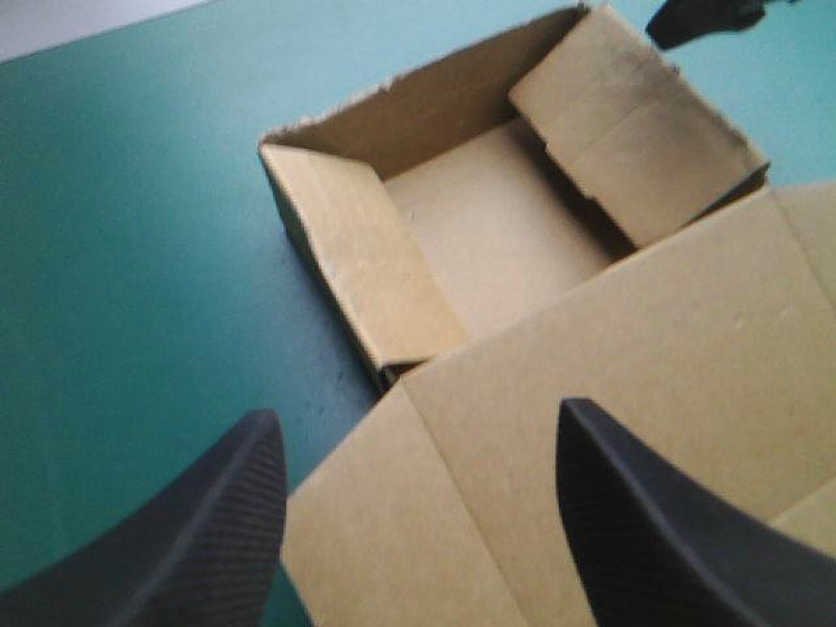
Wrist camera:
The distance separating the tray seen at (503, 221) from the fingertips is 41 cm.
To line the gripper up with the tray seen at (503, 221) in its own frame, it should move 7 cm to the right and 6 cm down.
